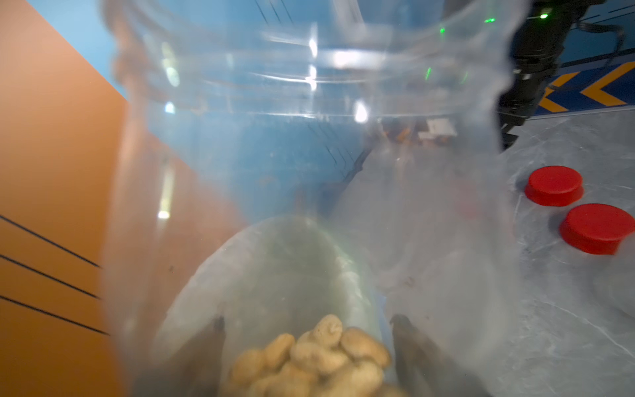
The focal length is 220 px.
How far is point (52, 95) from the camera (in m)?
0.295
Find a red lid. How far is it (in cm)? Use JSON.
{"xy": [554, 188], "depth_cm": 38.6}
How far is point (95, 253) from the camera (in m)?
0.339
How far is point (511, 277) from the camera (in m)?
0.359
